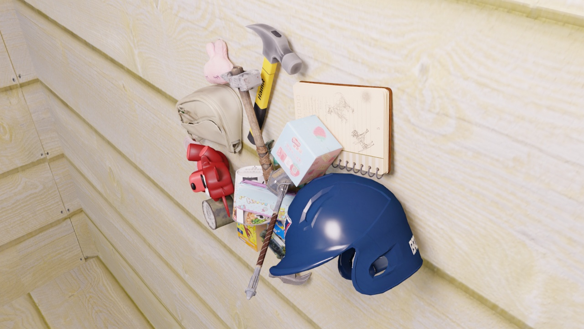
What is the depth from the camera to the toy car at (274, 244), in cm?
117.0
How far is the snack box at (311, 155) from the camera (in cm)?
81.6
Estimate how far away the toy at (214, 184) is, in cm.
112.5
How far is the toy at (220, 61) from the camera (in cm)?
101.3
